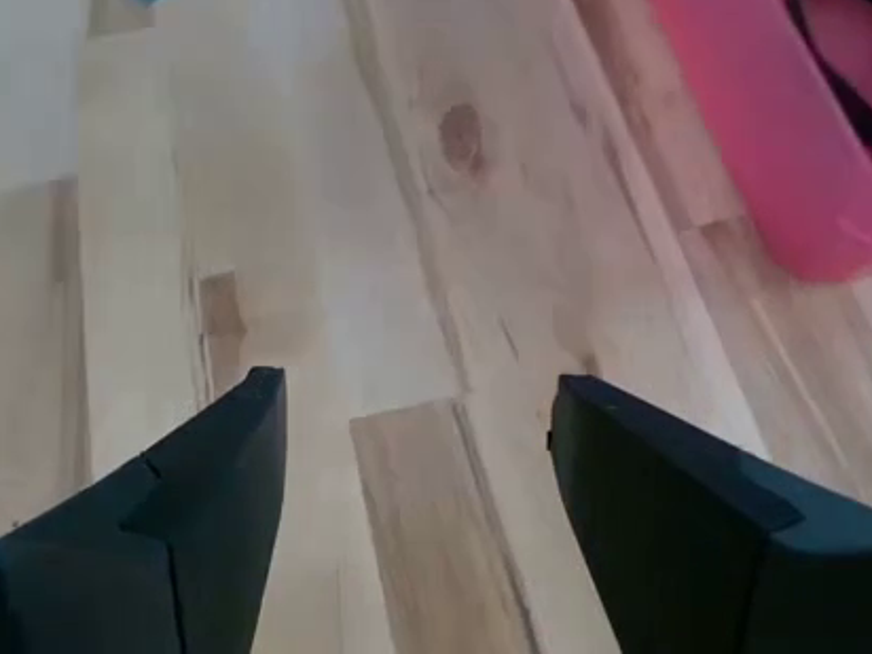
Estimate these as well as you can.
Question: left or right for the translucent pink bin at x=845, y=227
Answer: right

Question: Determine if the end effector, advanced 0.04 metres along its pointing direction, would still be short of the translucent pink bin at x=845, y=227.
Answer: yes

